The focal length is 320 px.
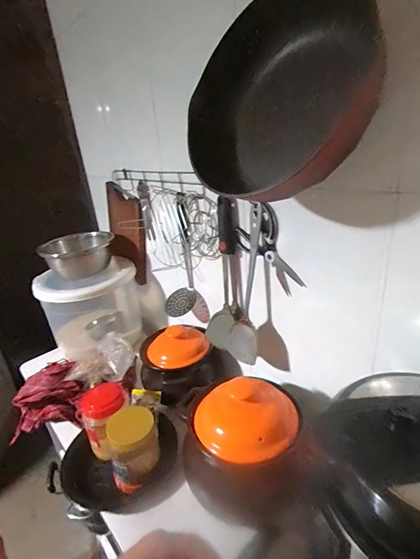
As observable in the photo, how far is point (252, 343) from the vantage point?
71.1cm

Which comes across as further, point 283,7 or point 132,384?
point 132,384

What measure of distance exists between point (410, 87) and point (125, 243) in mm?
841

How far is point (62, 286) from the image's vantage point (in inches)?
41.77

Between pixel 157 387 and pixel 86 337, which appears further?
pixel 86 337

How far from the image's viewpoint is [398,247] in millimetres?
606

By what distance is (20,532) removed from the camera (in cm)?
137.1

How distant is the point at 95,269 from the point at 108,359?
0.293 m

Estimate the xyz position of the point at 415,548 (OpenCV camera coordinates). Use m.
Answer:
(0.191, 0.249, 0.301)

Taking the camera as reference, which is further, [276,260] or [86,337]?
[86,337]

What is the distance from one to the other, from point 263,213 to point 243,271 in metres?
0.166

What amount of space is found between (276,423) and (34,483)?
155.7 centimetres

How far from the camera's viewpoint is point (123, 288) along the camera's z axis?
1178 mm

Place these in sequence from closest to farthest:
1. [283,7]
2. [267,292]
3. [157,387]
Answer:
[283,7]
[267,292]
[157,387]

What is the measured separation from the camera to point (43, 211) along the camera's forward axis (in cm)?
130.5

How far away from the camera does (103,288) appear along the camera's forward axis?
979 millimetres

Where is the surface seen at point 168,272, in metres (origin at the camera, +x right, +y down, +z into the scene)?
(-0.151, -0.026, 1.173)

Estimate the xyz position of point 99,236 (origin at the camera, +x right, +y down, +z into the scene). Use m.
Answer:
(-0.397, -0.154, 1.165)

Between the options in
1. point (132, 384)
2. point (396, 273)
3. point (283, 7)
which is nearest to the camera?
point (283, 7)

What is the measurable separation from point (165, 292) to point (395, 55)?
0.968 m

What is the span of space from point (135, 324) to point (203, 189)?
66.6 centimetres

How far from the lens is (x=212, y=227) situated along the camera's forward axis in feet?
2.546

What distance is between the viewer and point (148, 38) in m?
0.665
